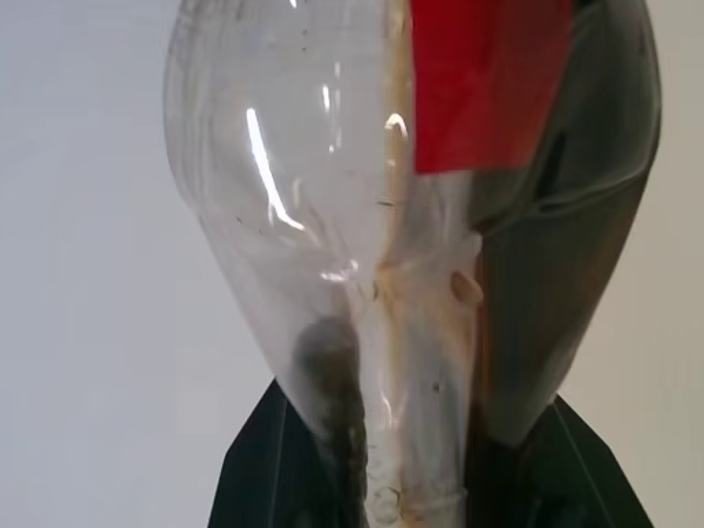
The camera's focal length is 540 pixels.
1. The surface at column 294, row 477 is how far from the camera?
6.3 cm.
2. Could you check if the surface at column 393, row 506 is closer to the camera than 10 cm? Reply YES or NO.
YES.
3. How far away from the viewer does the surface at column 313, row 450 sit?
6.6 cm.
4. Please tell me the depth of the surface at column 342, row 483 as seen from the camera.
6.4 cm.
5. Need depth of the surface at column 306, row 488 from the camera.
6.2 cm.
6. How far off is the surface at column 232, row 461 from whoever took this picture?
6.8 cm.
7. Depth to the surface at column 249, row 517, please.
6.0 cm.
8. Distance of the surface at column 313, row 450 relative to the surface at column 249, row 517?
1.1 cm.
